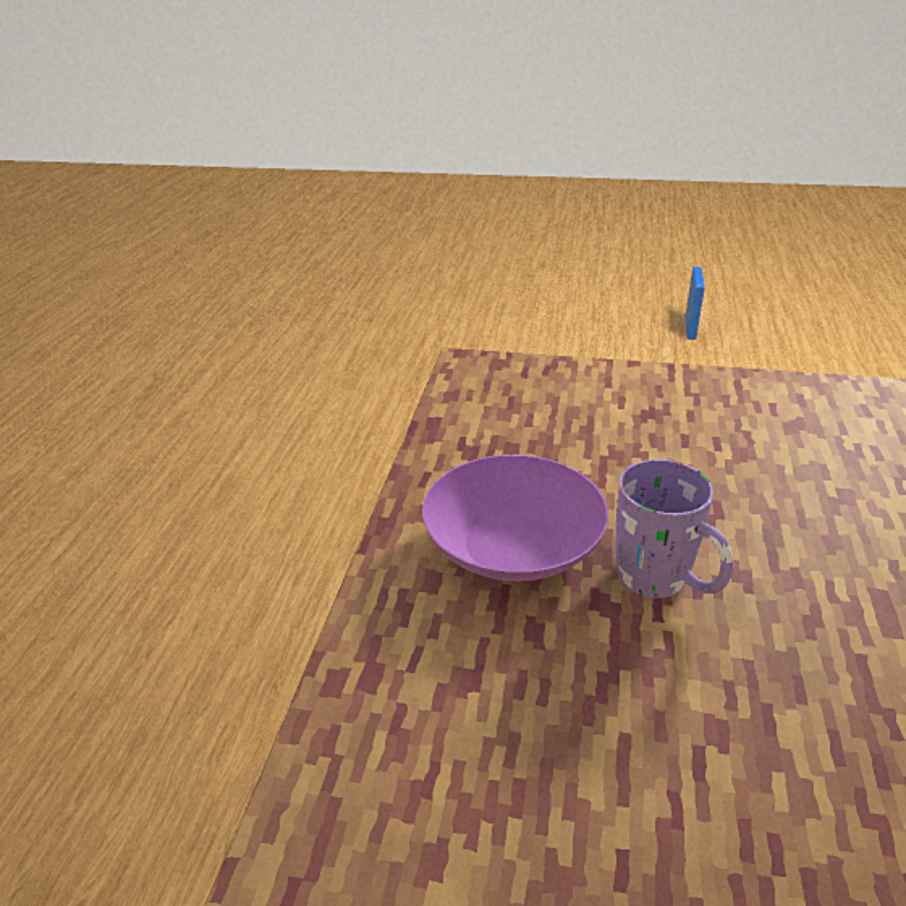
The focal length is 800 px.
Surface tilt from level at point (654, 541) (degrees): 88 deg
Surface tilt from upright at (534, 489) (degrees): 47 deg
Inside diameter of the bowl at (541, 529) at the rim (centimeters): 16.7 cm
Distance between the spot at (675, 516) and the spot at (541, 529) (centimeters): 16.7 cm
